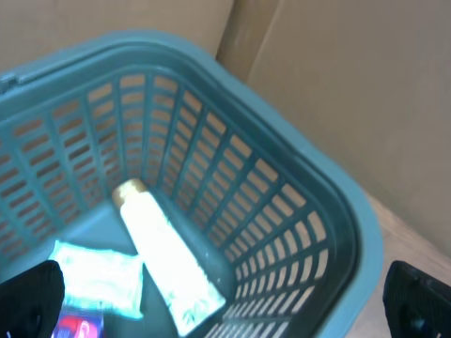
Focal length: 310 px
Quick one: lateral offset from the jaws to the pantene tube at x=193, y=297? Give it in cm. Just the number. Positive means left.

3

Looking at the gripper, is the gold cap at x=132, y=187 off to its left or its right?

left

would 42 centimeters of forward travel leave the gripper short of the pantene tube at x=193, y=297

Nope.

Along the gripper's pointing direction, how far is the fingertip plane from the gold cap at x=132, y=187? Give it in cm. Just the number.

31

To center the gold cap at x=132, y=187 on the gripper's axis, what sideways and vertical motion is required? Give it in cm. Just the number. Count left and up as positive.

(12, -14)

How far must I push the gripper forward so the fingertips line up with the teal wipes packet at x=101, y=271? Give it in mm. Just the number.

218

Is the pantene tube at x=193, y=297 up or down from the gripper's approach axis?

down

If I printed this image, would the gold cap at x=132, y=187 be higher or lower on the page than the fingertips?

Higher.

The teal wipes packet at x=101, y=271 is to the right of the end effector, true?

Nope.

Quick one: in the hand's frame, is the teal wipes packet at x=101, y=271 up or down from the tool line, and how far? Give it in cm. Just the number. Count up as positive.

-21

